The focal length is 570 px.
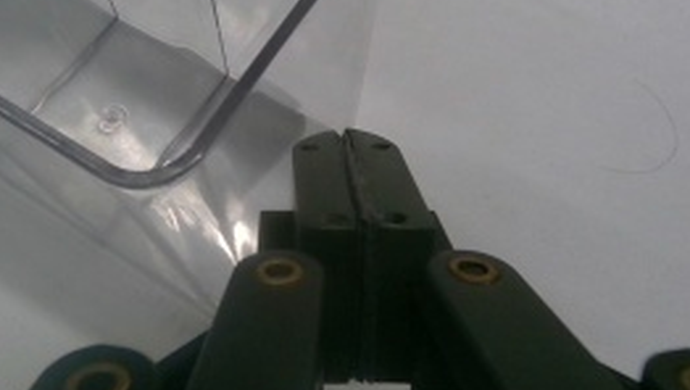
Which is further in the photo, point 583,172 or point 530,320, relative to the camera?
point 583,172

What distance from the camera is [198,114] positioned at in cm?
15.9

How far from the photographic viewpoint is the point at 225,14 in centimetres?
17.4

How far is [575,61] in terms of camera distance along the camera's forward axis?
17.5 centimetres

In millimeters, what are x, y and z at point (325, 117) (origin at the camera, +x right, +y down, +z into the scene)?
(-6, -22, 162)

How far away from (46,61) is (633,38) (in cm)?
17.9

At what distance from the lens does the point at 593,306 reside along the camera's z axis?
5.82 inches

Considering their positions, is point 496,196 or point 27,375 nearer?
point 27,375

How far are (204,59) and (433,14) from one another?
0.238 feet

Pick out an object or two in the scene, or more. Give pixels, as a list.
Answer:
- clear plastic organizer (59, 3)

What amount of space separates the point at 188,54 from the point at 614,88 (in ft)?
0.414

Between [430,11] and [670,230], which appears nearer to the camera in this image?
[670,230]

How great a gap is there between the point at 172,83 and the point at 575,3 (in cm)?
12.8

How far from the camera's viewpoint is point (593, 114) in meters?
0.168

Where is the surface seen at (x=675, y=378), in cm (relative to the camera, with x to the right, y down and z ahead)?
(3.2, 1.8, 6.1)

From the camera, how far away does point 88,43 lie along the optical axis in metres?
0.167

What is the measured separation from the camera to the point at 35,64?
16.3cm

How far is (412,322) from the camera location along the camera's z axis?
0.264 ft
